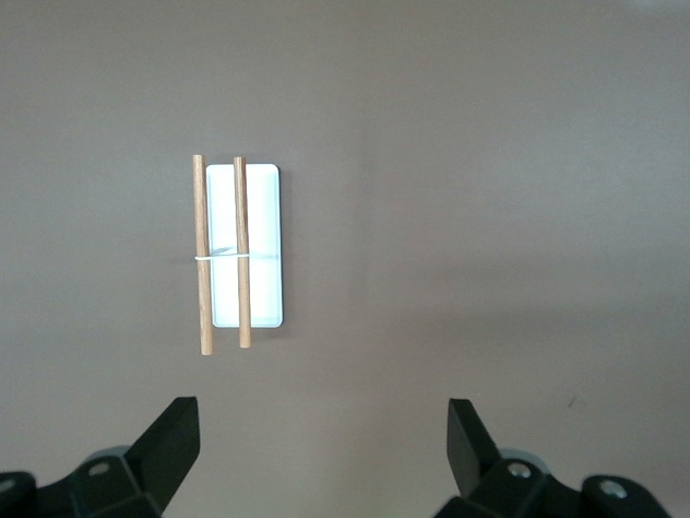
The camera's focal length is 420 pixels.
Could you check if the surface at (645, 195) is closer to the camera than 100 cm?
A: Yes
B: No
A
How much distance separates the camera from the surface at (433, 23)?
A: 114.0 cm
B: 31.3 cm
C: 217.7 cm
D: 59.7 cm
D
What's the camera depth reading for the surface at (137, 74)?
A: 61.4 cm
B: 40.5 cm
A
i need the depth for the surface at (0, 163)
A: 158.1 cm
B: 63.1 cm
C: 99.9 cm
B
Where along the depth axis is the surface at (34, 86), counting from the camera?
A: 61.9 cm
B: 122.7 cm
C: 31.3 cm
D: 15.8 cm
A
